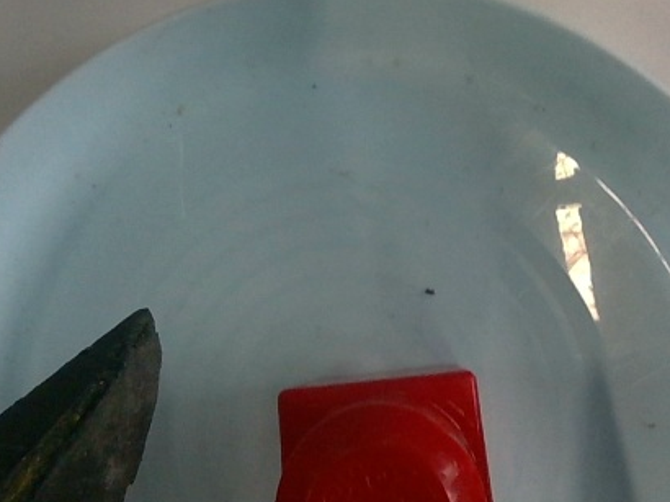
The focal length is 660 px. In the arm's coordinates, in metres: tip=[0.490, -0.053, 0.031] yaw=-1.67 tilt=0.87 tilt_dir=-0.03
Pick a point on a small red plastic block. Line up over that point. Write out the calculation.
Small red plastic block: pixel (388, 470)
Spot straight below the gripper: (430, 353)
Offset right in the picture ≈ -0.006 m
Offset up in the picture ≈ -0.020 m
Picture right, in the arm's axes = (cos(yaw), sin(yaw)) = (cos(-1.67), sin(-1.67)) = (-0.099, -0.995)
Picture up, in the arm's axes = (-sin(yaw), cos(yaw)) = (0.995, -0.099)
Move = offset right × picture right + offset up × picture up = -0.006 × (-0.099, -0.995) + (-0.020) × (0.995, -0.099) = (-0.019, 0.008) m
Target = tip + move = (0.490, -0.053) + (-0.019, 0.008) = (0.471, -0.045) m
Distance to move = √((-0.019)² + 0.008²) = 0.021 m
Lined up before the move (within 0.02 m)? 0.021 ≥ 0.02, so no
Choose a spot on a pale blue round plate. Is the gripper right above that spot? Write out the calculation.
Pale blue round plate: pixel (329, 157)
Spot straight below the gripper: (430, 353)
Offset right in the picture ≈ -0.022 m
Offset up in the picture ≈ 0.042 m
Picture right, in the arm's axes = (cos(yaw), sin(yaw)) = (cos(-1.67), sin(-1.67)) = (-0.099, -0.995)
Picture up, in the arm's axes = (-sin(yaw), cos(yaw)) = (0.995, -0.099)
Move = offset right × picture right + offset up × picture up = -0.022 × (-0.099, -0.995) + 0.042 × (0.995, -0.099) = (0.044, 0.018) m
Target = tip + move = (0.490, -0.053) + (0.044, 0.018) = (0.534, -0.035) m
Distance to move = √(0.044² + 0.018²) = 0.048 m
Lined up (within 0.02 m)? 0.048 ≥ 0.02, so no
